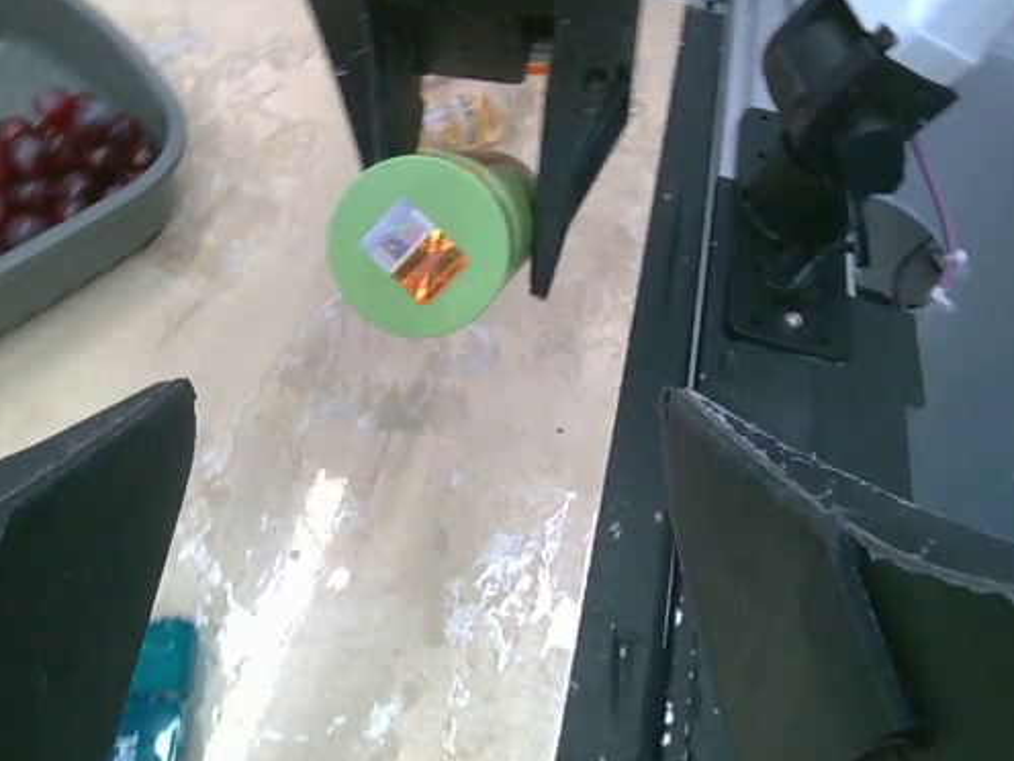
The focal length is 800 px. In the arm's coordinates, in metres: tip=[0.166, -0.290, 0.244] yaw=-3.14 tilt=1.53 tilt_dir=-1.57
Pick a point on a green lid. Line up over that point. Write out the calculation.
Green lid: at (407, 201)
Going straight down, the gripper lands at: (409, 693)
Offset right in the image ≈ -0.006 m
Offset up in the image ≈ 0.074 m
Image right, in the arm's axes = (cos(yaw), sin(yaw)) = (cos(-3.14), sin(-3.14)) = (-1.000, -0.002)
Image up, in the arm's axes = (-sin(yaw), cos(yaw)) = (0.002, -1.000)
Move = offset right × image right + offset up × image up = -0.006 × (-1.000, -0.002) + 0.074 × (0.002, -1.000) = (0.006, -0.074) m
New position = tip + move = (0.166, -0.290) + (0.006, -0.074) = (0.172, -0.364) m
Distance to move = √(0.006² + (-0.074)²) = 0.074 m
Lined up already (within 0.02 m)? 0.074 ≥ 0.02, so no
